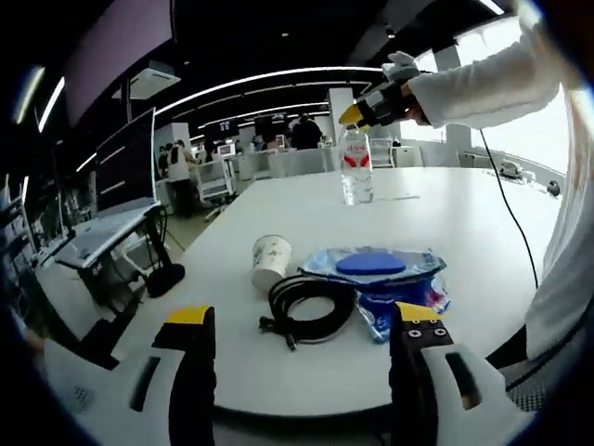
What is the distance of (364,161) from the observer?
1.049 ft

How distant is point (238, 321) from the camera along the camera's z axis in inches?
9.60

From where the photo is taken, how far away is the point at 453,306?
20.0 cm

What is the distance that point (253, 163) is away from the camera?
2.730m

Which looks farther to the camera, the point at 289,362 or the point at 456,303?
the point at 456,303

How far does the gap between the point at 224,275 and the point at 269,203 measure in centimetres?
41.9

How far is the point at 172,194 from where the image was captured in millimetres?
3070

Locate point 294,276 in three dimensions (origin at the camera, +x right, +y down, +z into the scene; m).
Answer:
(-0.012, 0.083, 0.284)

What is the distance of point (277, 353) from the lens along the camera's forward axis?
0.636ft

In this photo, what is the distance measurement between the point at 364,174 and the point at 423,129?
3.962 m

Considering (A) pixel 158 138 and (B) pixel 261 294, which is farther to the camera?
(A) pixel 158 138

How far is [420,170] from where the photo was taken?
106.1 cm

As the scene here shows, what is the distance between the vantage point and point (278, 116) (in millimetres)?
3217

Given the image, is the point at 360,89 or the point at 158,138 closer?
the point at 158,138

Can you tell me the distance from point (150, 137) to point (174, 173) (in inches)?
120.98

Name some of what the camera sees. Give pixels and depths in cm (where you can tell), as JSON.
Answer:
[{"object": "clear water bottle", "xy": [355, 165]}, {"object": "blue plastic packet", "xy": [385, 279], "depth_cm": 23.0}, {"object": "paper cup", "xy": [270, 261], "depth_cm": 28.6}, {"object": "coiled black cable", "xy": [310, 304]}, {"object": "white sleeve", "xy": [483, 79]}]

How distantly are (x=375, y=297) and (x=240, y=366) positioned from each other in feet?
0.611

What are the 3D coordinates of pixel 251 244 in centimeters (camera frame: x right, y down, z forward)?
(-12.3, 5.7, 45.5)
